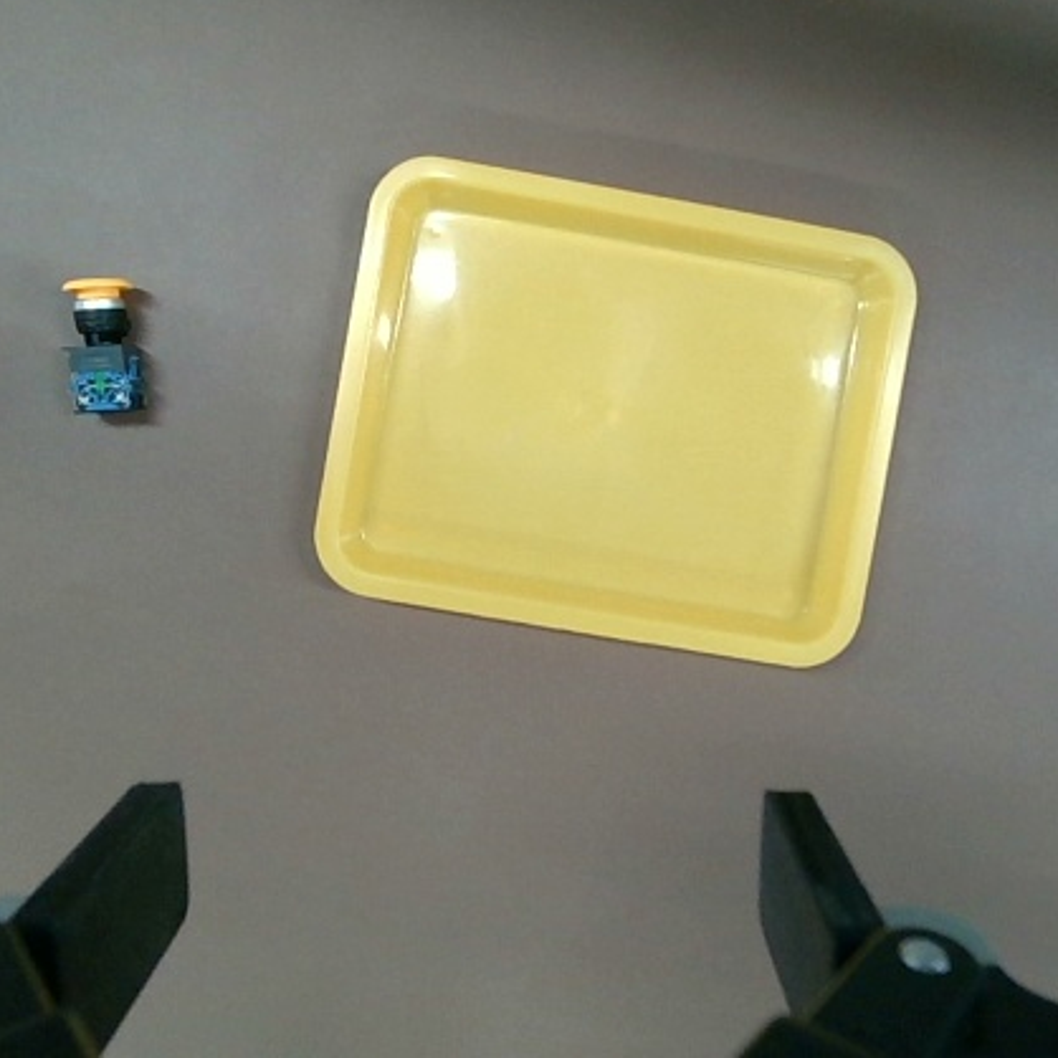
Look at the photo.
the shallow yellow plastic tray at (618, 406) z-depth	612 millimeters
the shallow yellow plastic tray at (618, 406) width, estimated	334 millimeters
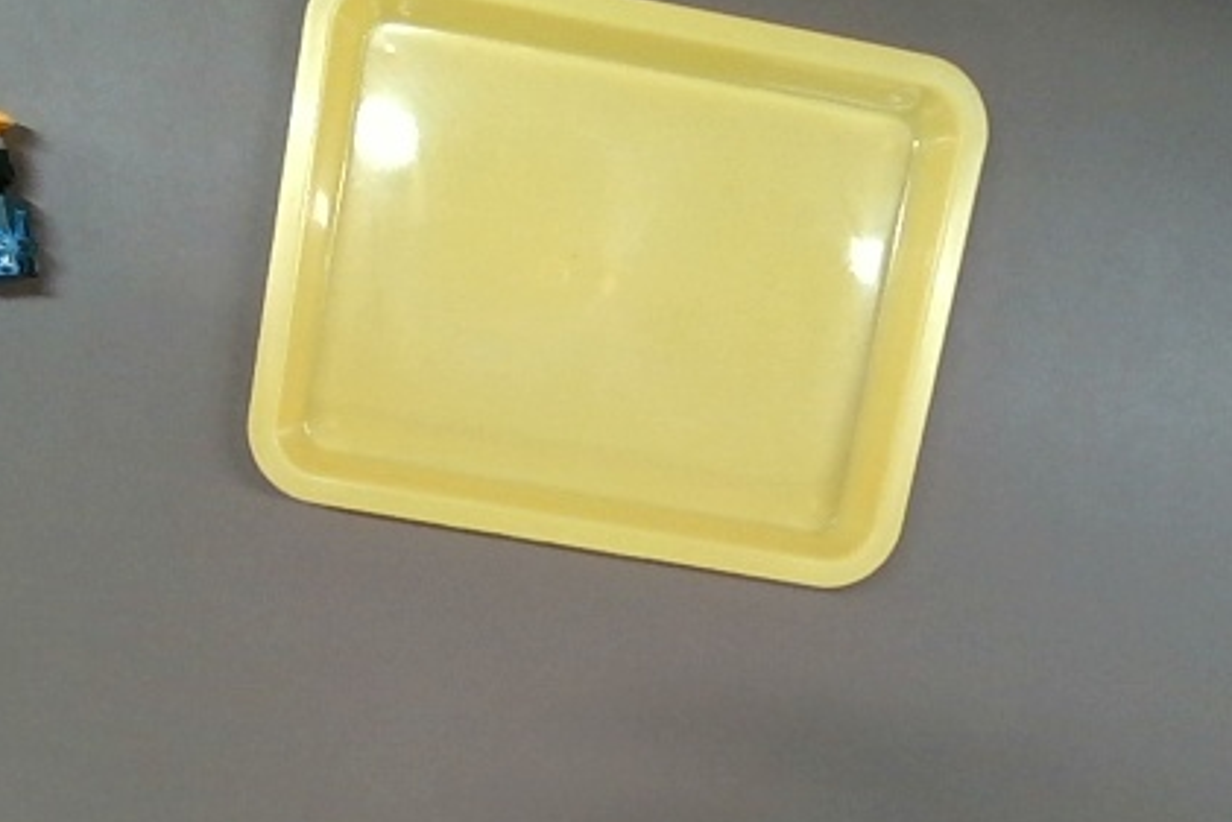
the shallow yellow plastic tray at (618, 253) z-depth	577 millimeters
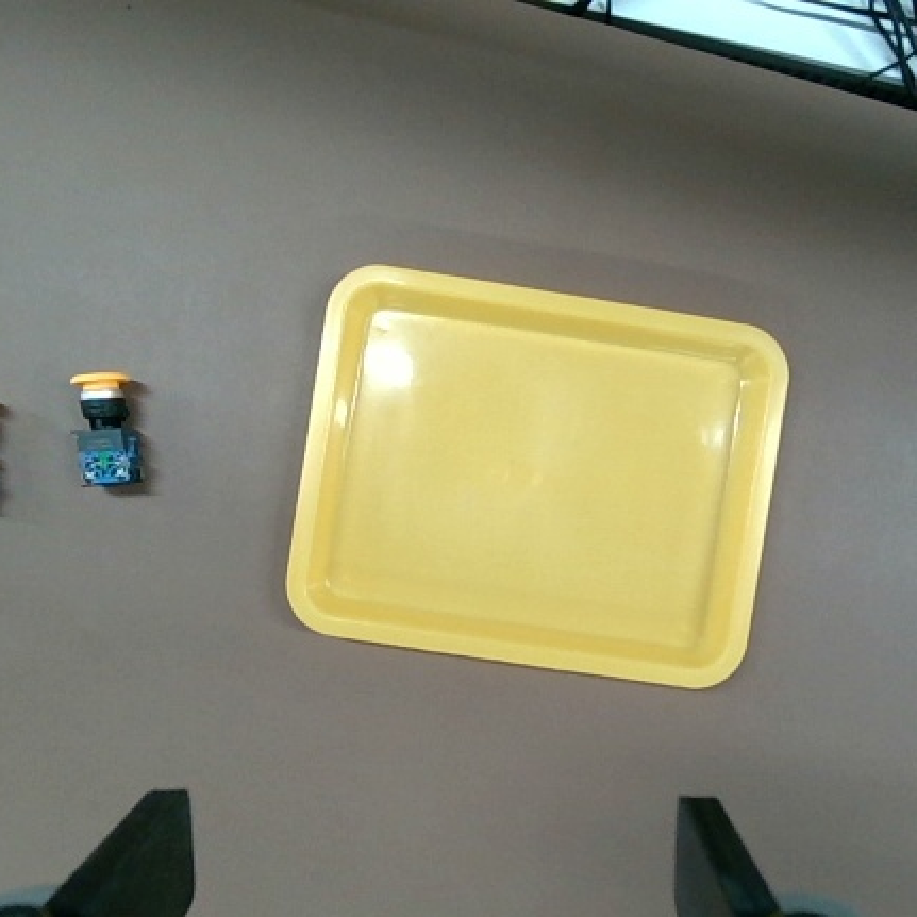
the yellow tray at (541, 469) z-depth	612 millimeters
